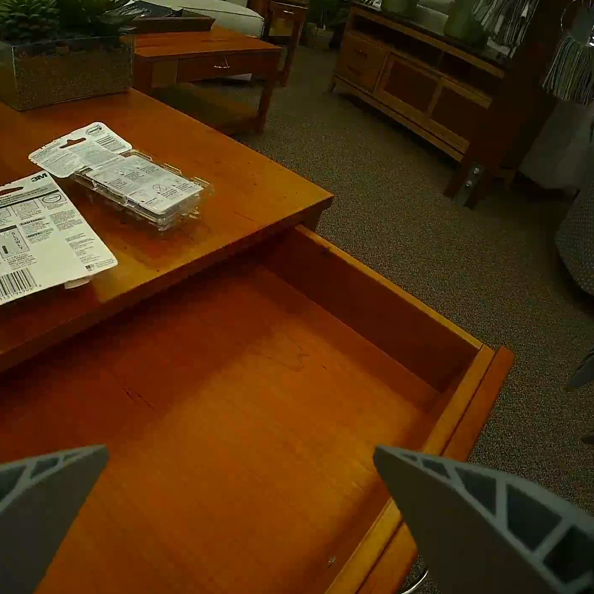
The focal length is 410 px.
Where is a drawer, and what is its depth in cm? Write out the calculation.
Location: (360, 61)
Opposite edges: (352, 82), (367, 40)
Size in pixels = √((367 - 352)² + (82 - 40)²) = 45 px
Real size ≈ 32.4 cm
Depth = focal length · real size / size in pixels = 410 · 32.4 / 45 = 295.2 cm
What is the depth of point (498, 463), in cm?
103.6
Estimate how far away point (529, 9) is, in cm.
141.1
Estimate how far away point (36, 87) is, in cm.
51.0
